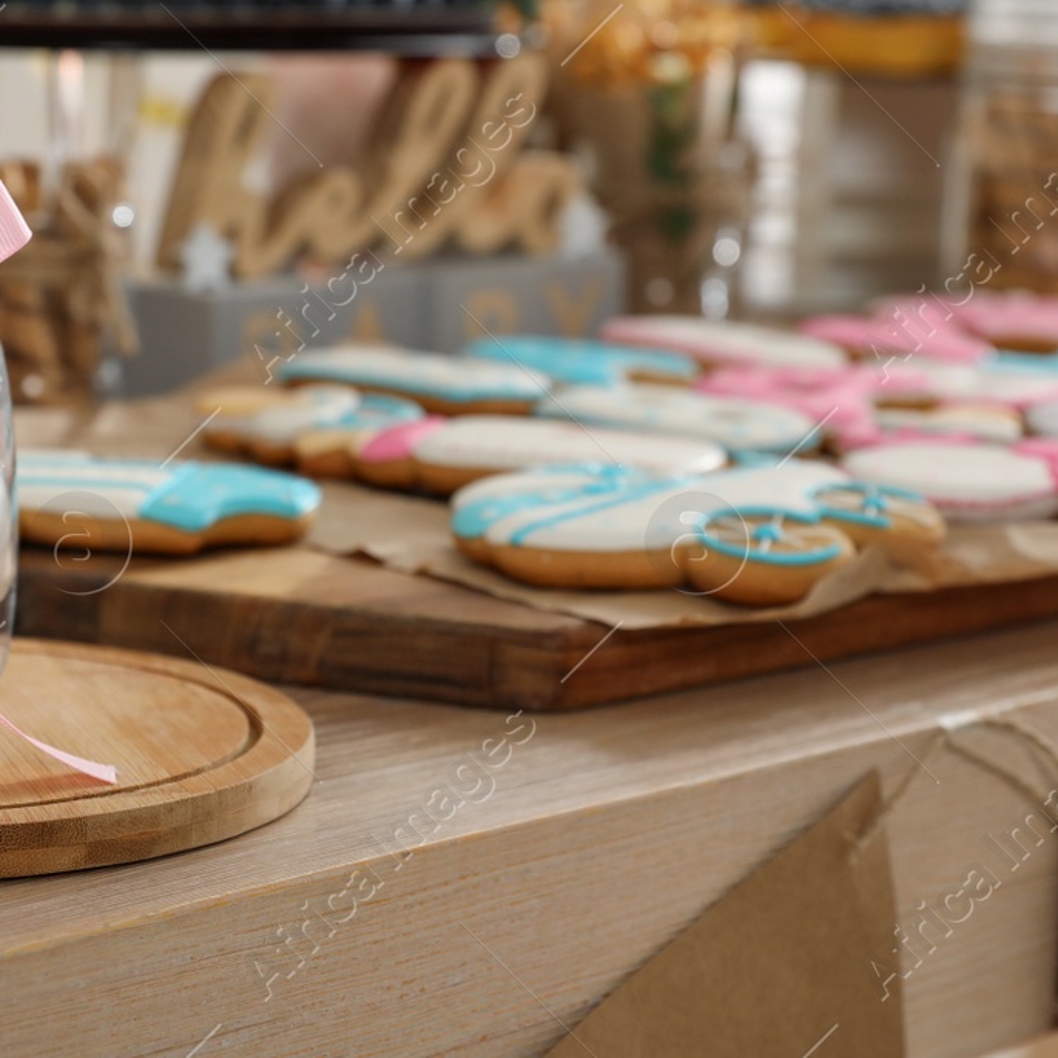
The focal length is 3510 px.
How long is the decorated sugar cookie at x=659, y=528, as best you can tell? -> At its longest, the decorated sugar cookie at x=659, y=528 measures roughly 93mm.
